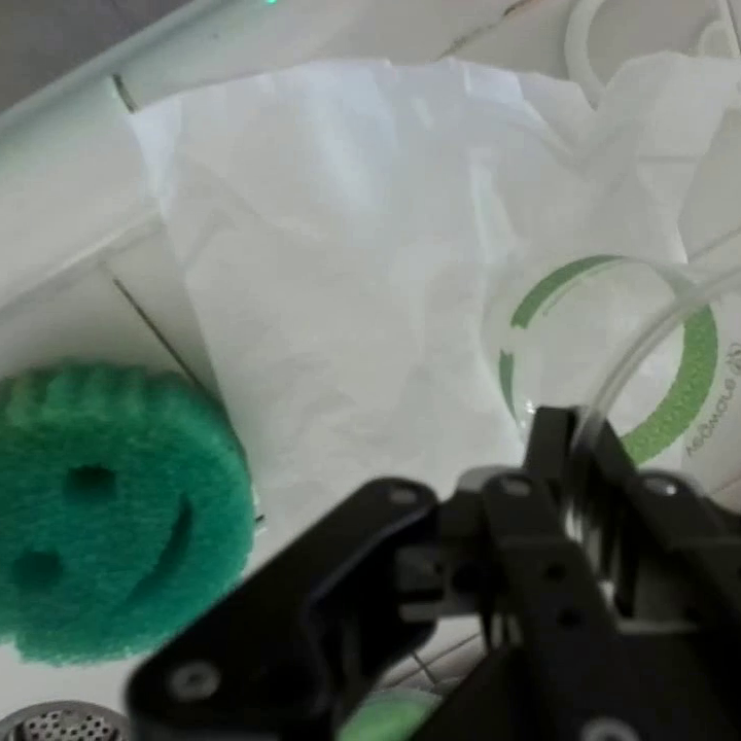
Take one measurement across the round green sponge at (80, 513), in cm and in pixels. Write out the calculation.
Real span ≈ 10.0 cm
Edges: (63, 361), (97, 662)
Span in pixels = √((97 − 63)² + (662 − 361)²) = 303 px
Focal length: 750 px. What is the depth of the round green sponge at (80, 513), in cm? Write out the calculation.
Distance from the camera = focal length × real span ÷ span in pixels = 750 × 10.0 ÷ 303 = 24.8 cm
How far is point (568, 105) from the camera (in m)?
0.243
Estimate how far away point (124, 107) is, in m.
0.226
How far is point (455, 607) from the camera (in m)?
0.123
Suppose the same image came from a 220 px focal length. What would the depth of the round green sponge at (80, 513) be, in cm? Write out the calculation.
Distance from the camera = focal length × real span ÷ span in pixels = 220 × 10.0 ÷ 303 = 7.3 cm
